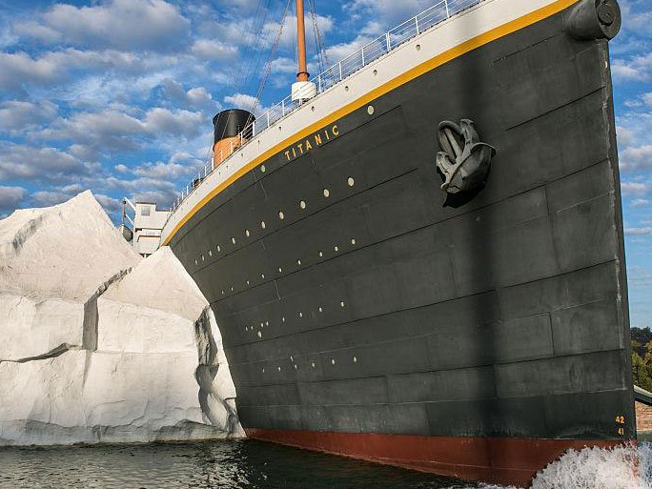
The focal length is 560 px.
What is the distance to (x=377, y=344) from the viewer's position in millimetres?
12697

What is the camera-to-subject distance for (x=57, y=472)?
14034mm

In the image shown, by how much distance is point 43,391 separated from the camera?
61.5 ft

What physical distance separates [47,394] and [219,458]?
724cm

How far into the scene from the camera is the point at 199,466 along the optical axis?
14606 mm

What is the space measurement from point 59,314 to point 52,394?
2699mm

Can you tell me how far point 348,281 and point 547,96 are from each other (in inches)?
227

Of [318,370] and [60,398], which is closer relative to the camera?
[318,370]

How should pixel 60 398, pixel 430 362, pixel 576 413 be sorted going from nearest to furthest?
pixel 576 413
pixel 430 362
pixel 60 398

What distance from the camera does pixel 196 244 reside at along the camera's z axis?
1959cm

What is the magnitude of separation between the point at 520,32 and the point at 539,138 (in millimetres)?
1992

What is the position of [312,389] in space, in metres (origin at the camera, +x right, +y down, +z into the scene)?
(-0.37, 3.80, 14.70)

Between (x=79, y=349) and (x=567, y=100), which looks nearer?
(x=567, y=100)

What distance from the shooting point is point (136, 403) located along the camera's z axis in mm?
18841

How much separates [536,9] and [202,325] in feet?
47.0

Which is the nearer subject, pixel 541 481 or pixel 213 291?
pixel 541 481

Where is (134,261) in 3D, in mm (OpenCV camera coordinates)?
(-8123, 725, 23527)

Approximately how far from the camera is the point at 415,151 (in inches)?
464

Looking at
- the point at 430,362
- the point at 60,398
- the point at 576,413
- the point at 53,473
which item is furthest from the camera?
the point at 60,398

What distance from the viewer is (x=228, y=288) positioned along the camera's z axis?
58.9ft

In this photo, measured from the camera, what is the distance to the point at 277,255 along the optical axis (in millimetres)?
14940

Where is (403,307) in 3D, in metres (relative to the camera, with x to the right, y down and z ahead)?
(1.67, 1.36, 12.17)

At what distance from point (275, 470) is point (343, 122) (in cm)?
836
